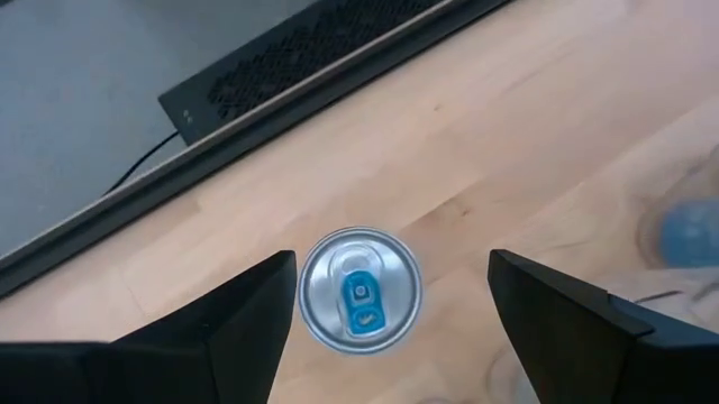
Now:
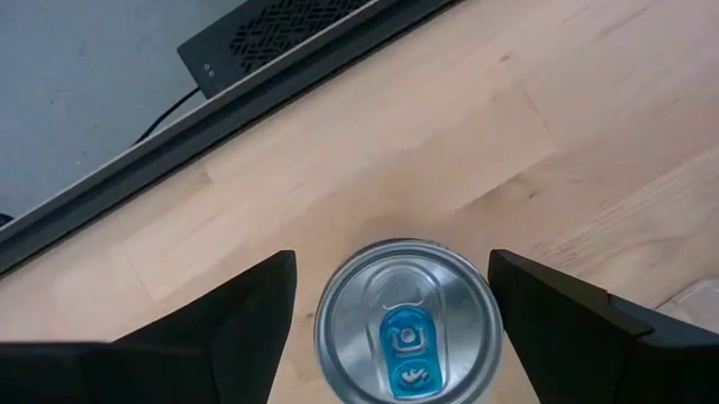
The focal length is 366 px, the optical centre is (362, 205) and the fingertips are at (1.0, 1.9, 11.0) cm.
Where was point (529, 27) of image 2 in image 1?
[454, 85]
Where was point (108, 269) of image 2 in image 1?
[104, 288]
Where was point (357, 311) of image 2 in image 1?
[325, 277]
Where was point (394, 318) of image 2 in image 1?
[350, 280]
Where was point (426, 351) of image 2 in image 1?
[374, 302]
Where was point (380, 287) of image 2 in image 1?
[340, 260]
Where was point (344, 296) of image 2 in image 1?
[316, 267]
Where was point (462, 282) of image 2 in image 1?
[396, 254]
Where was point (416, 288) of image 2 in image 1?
[365, 259]
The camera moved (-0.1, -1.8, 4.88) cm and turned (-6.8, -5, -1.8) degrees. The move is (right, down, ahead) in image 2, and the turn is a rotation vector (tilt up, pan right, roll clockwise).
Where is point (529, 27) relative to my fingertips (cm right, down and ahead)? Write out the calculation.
Same point in image 1: (454, 85)
Lens distortion: small
With the camera's turn undone = (454, 85) rotated by (6.8, 5, 1.8) degrees = (499, 34)
Disparity in x = 499 - 529 = -30 px
Pixels from centre = 499 - 362 = 137 px
Depth = (focal length * move right - pixels from centre * move ahead) / disparity = (366 * (-0.1) - 137 * 4.88) / (-30) = (-36.6 - 668.56) / (-30) = -705.16 / (-30) = 23.5 cm
Right of the camera: about 10.9 cm
Down from the camera: about -11.6 cm
Offset = (right, down, depth) - fingertips = (10.9, -11.6, 23.5) - (1.0, 1.9, 11.0) = (9.9, -13.5, 12.5) cm
Would the fingertips close on that exact spot? no
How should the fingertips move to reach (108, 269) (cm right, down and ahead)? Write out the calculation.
Same point in image 1: (104, 288)
Lens distortion: small
With the camera's turn undone = (104, 288) rotated by (6.8, 5, 1.8) degrees = (151, 233)
Disparity in x = 151 - 108 = 43 px
Pixels from centre = 151 - 362 = -211 px
Depth = (focal length * move right - pixels from centre * move ahead) / disparity = (366 * (-0.1) - (-211) * 4.88) / 43 = (-36.6 - (-1029.68)) / 43 = 993.08 / 43 = 23.1 cm
Right of the camera: about -16.3 cm
Down from the camera: about 4.1 cm
Offset = (right, down, depth) - fingertips = (-16.3, 4.1, 23.1) - (1.0, 1.9, 11.0) = (-17.3, 2.2, 12.1) cm
Would the fingertips close on that exact spot? no
